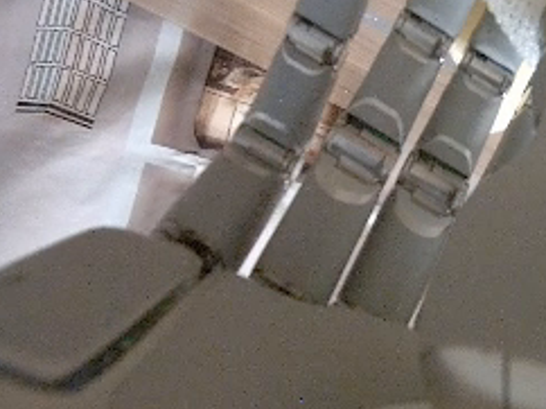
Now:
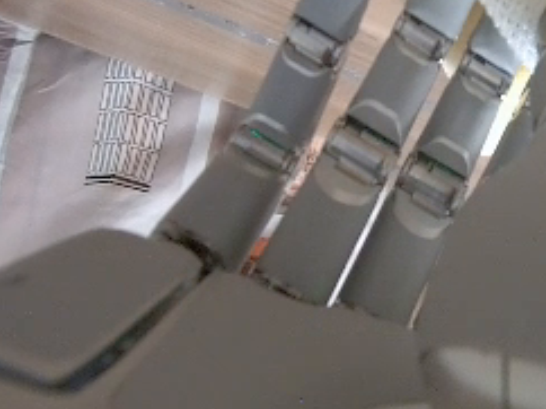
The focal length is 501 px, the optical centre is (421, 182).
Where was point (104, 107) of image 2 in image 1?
[43, 23]
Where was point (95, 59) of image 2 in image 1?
out of view
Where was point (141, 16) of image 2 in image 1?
out of view
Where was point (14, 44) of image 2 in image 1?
out of view
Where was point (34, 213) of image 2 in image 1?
out of view
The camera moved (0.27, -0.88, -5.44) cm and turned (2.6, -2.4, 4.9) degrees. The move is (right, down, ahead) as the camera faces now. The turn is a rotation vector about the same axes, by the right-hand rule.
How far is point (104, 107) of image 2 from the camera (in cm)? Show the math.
Same point in image 1: (43, 23)
Lens distortion: small, but non-square pixels can throw off triangulation
Depth ≈ 48.8 cm
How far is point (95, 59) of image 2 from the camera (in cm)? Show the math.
Same point in image 1: out of view, so can't triangulate
Depth ≈ 48.3 cm
